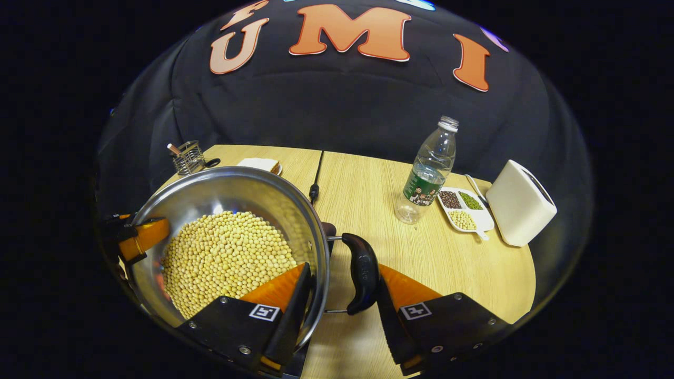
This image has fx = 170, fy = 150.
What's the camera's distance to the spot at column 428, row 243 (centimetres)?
27.3 centimetres
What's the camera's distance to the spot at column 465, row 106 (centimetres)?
37.7 centimetres
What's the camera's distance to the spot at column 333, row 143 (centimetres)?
58.2 centimetres
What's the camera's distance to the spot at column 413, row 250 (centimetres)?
26.0 centimetres
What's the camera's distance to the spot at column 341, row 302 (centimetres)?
18.3 centimetres
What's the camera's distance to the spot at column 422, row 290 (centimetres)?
8.4 centimetres
